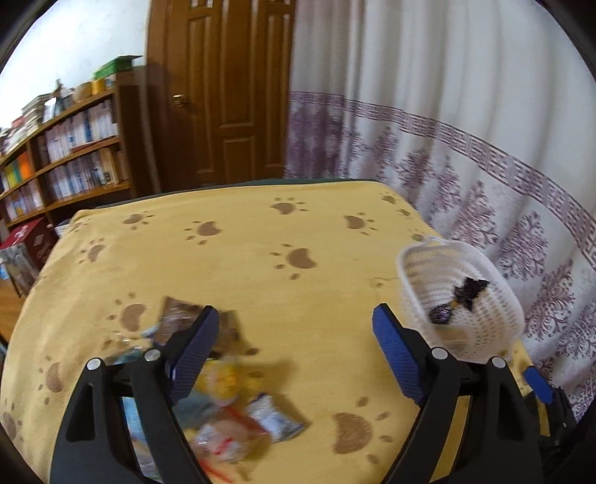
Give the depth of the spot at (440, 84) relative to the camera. 36.0 centimeters
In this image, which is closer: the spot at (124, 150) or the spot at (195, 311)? the spot at (195, 311)
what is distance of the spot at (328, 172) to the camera 97.6 centimeters
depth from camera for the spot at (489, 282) 23.1 centimeters
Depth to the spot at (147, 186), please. 112.3 centimeters
